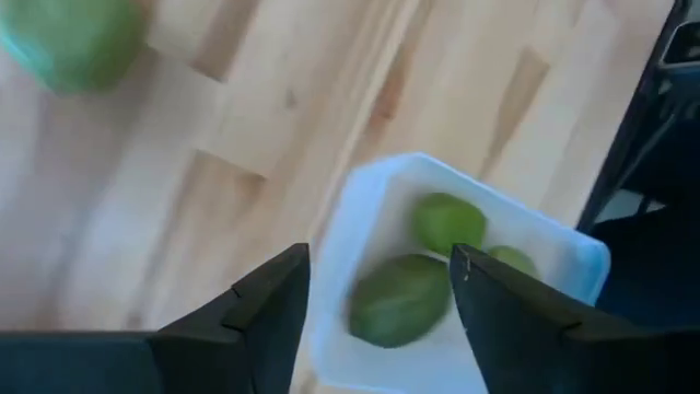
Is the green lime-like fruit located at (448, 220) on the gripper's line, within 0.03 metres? nope
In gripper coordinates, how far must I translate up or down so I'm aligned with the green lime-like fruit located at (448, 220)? down by 0.033 metres
